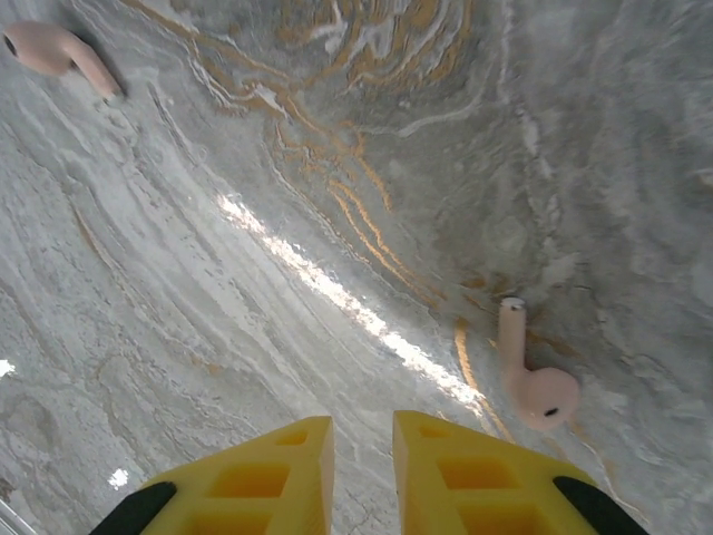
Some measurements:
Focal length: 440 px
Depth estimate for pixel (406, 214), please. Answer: 11.0 centimeters.
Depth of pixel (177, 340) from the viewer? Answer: 15.0 centimeters.
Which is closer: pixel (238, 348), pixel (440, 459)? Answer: Pixel (440, 459).
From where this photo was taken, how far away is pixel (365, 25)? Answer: 10.1 centimeters.
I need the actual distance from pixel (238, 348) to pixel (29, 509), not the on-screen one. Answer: 17.9 centimeters.
